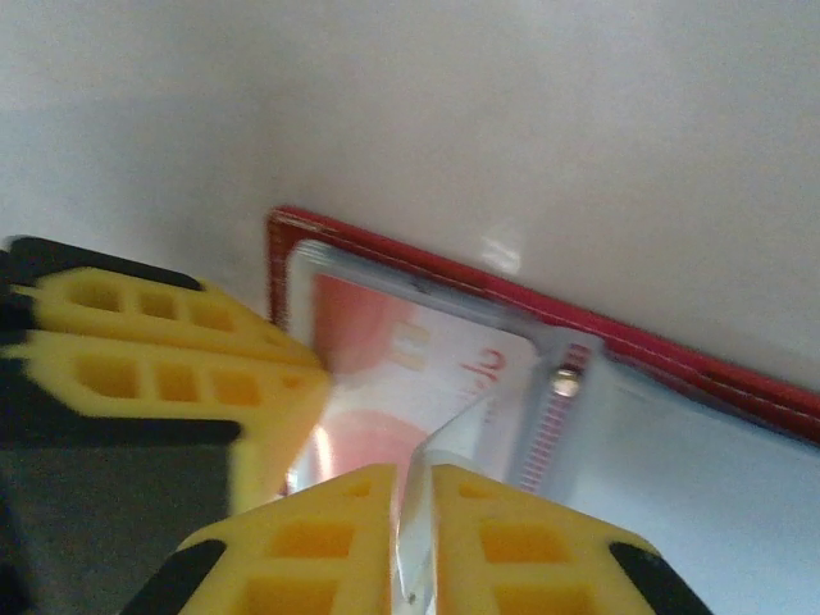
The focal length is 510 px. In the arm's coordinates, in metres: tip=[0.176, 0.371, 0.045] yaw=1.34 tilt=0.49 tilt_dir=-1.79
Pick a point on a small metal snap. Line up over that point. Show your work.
Small metal snap: at (565, 378)
Going straight down, the gripper lands at: (464, 416)
Error right in the image ≈ 0.019 m
Error up in the image ≈ 0.014 m
Image right, in the arm's axes = (cos(yaw), sin(yaw)) = (cos(1.34), sin(1.34)) = (0.229, 0.973)
Image up, in the arm's axes = (-sin(yaw), cos(yaw)) = (-0.973, 0.229)
Move = error right × image right + error up × image up = 0.019 × (0.229, 0.973) + 0.014 × (-0.973, 0.229) = (-0.009, 0.022) m
New position = tip + move = (0.176, 0.371) + (-0.009, 0.022) = (0.167, 0.393) m
Distance to move = √((-0.009)² + 0.022²) = 0.024 m
Lined up already (within 0.02 m)? 0.024 ≥ 0.02, so no
